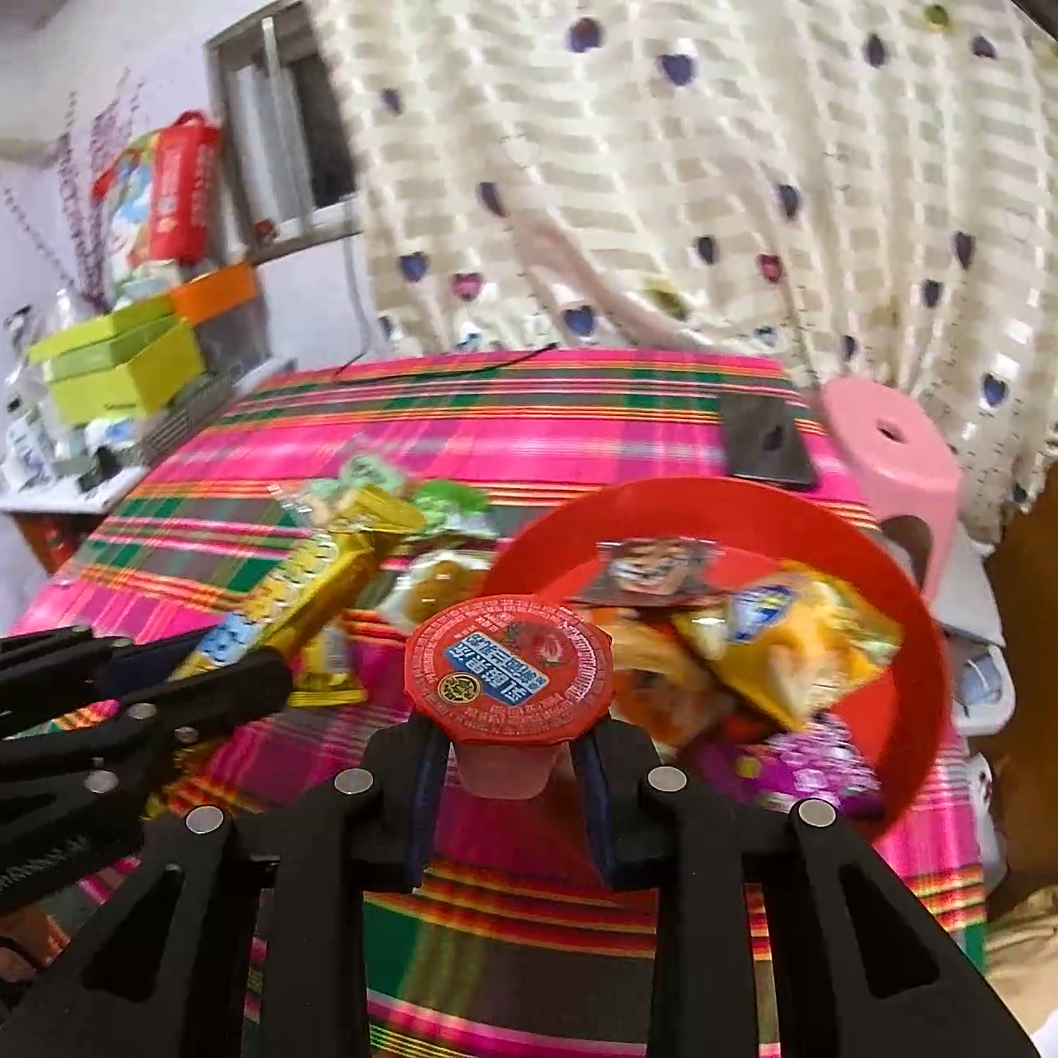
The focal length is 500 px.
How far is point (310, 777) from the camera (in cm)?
21.4
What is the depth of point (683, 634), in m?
0.206
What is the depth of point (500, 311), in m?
0.707
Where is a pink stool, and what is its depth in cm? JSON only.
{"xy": [902, 465], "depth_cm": 43.3}
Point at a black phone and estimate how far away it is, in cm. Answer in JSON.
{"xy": [758, 424], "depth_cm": 39.9}
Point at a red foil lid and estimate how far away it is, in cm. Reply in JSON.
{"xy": [500, 670], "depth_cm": 10.3}
